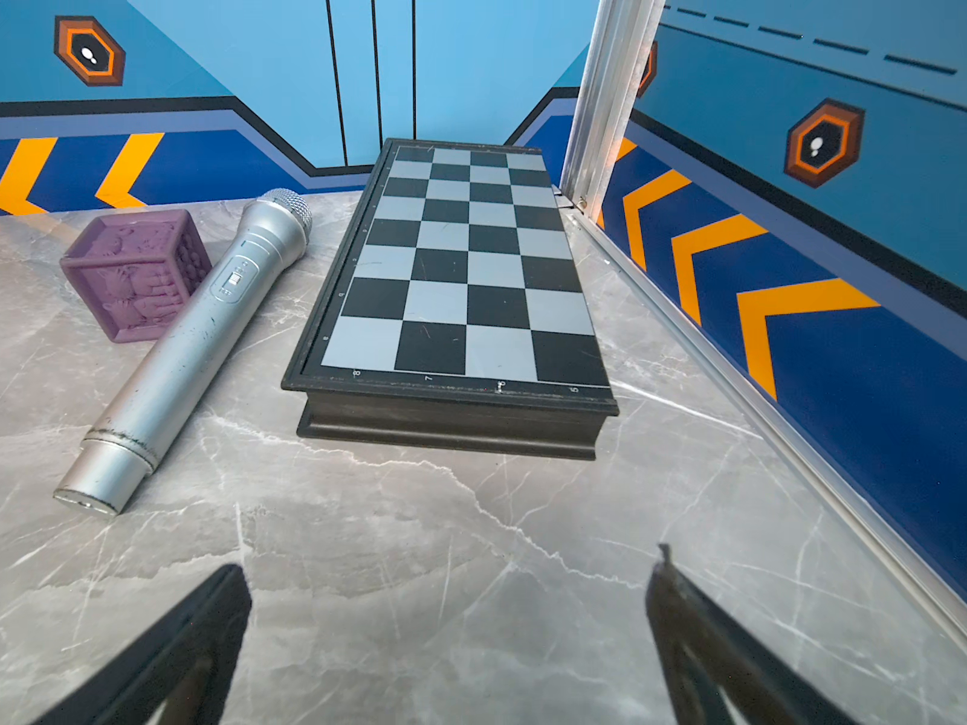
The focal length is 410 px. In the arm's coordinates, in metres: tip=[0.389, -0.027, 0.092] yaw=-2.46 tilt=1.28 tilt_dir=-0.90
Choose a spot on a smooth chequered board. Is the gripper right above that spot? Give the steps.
Smooth chequered board: at (465, 300)
Spot straight below the gripper: (437, 671)
Gap right in the image: about 0.012 m
Gap up in the image: about 0.161 m
Image right, in the arm's axes = (cos(yaw), sin(yaw)) = (cos(-2.46), sin(-2.46)) = (-0.777, -0.630)
Image up, in the arm's axes = (-sin(yaw), cos(yaw)) = (0.630, -0.777)
Move = gap right * image right + gap up * image up = 0.012 * (-0.777, -0.630) + 0.161 * (0.630, -0.777) = (0.092, -0.133) m
New position = tip + move = (0.389, -0.027) + (0.092, -0.133) = (0.481, -0.160) m
Length of the move = sqrt(0.092^2 + (-0.133)^2) = 0.162 m
Lined up (within 0.02 m)? 0.162 >= 0.02, so no
